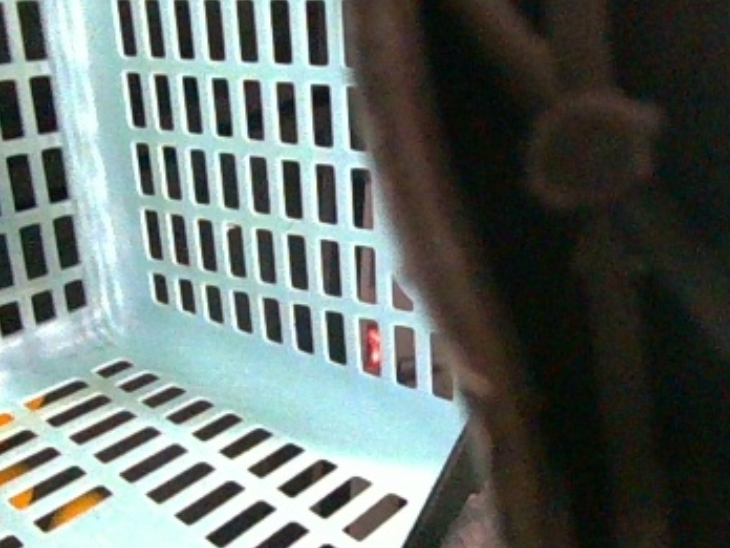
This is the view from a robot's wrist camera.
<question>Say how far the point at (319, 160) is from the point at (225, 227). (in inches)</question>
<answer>About 2.1 in.</answer>
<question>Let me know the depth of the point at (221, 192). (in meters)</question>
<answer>Depth: 0.315 m.</answer>
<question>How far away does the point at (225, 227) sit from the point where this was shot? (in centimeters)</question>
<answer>32.0 cm.</answer>
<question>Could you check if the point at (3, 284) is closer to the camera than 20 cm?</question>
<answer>No</answer>
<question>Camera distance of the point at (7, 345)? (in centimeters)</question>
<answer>The depth is 33.5 cm.</answer>
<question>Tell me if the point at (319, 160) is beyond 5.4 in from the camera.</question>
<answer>Yes</answer>
